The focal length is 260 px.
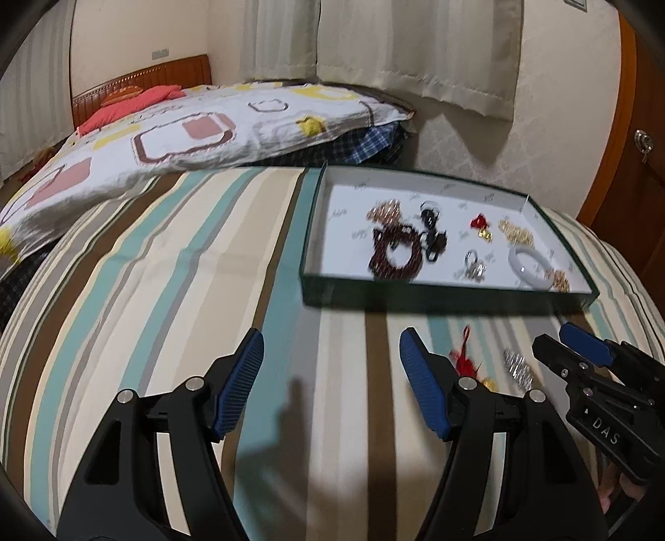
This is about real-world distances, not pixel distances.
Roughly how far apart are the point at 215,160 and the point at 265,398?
50.5cm

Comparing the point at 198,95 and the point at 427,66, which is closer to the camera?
the point at 427,66

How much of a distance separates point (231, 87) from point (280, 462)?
1684mm

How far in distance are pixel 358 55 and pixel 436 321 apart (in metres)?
1.021

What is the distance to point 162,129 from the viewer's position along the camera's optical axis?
473 mm

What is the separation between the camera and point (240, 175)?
0.359 meters

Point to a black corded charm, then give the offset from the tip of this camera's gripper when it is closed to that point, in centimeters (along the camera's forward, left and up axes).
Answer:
(432, 233), offset (12.5, -10.7, 7.2)

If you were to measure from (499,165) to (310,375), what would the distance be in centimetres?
90.0

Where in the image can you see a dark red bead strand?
(395, 256)

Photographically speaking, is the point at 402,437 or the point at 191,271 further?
the point at 191,271

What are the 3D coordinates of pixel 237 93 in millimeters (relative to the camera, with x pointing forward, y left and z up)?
(871, 414, 761)

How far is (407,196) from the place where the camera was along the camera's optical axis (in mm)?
325

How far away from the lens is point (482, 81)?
49.8 cm

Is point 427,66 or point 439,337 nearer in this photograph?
point 439,337

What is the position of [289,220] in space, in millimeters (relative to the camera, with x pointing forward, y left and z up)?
(270, 46, 52)

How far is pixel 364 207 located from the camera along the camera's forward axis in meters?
0.296

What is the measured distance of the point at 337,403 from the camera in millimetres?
139

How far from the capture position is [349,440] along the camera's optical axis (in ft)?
0.401

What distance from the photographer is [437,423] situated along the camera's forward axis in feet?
0.209

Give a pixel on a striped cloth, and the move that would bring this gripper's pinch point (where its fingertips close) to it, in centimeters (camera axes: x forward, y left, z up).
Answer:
(166,270), offset (7.4, 15.6, 3.2)
